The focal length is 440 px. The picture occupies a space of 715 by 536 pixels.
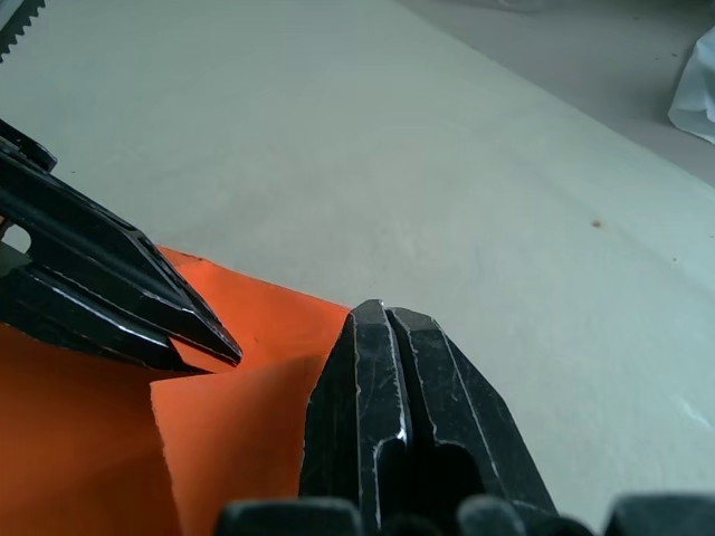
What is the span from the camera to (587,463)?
0.113 m

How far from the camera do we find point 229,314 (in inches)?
5.03

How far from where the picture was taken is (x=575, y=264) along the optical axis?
152 mm

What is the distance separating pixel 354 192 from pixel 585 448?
11.2 centimetres

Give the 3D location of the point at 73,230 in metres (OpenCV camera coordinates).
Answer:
(-0.067, -0.008, 0.101)

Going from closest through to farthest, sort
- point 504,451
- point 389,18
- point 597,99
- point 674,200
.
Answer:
point 504,451 → point 674,200 → point 597,99 → point 389,18

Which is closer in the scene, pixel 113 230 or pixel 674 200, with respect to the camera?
pixel 113 230

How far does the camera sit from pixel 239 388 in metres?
0.104

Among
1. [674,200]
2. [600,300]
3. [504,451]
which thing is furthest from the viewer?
[674,200]

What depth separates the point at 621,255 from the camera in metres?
0.155

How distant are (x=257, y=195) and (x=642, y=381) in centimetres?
14.1

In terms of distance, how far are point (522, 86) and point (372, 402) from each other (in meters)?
0.207

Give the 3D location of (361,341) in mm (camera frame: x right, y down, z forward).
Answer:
(1, 13, 75)

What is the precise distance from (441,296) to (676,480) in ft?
0.254

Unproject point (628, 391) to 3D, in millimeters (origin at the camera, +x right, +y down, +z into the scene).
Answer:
(78, 37, 125)

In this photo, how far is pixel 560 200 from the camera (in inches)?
6.71

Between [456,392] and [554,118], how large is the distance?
0.592 feet

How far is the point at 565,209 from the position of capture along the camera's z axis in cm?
16.8

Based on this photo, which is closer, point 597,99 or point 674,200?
point 674,200

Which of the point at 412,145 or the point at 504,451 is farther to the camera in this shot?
the point at 412,145

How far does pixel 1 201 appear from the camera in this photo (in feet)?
0.312

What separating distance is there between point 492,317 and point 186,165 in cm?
12.9

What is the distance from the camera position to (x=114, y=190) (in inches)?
6.44
